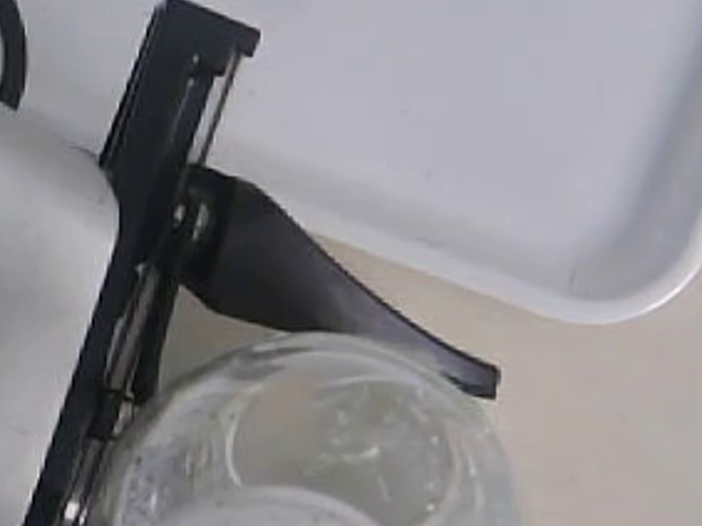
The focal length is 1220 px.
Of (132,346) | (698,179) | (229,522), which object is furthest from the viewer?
(698,179)

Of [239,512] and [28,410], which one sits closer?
[239,512]

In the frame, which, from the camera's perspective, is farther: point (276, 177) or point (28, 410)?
point (276, 177)

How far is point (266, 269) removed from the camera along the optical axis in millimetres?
229

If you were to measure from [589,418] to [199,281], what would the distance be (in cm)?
15.0

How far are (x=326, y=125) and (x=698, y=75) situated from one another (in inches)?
3.95

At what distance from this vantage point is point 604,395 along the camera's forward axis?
342mm

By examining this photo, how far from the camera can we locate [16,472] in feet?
0.51

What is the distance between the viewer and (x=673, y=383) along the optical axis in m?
0.34

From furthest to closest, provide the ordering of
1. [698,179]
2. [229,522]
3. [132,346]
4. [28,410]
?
1. [698,179]
2. [132,346]
3. [28,410]
4. [229,522]

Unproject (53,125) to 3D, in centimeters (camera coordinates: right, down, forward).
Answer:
(-8.7, -4.0, 35.3)

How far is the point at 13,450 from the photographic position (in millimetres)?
153

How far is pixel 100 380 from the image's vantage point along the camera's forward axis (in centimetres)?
21.5

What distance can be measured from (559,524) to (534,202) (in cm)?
8.9

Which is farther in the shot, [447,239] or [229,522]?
[447,239]

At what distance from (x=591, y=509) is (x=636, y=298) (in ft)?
0.19

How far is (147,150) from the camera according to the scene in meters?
0.23

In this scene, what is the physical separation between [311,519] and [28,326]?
5.2cm

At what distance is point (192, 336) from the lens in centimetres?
35.0

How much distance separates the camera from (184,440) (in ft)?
0.60

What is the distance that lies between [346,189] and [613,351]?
0.282 ft

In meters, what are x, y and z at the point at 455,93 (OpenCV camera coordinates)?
(0.029, -0.047, 0.346)

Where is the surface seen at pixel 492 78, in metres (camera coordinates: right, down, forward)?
(0.039, -0.051, 0.346)
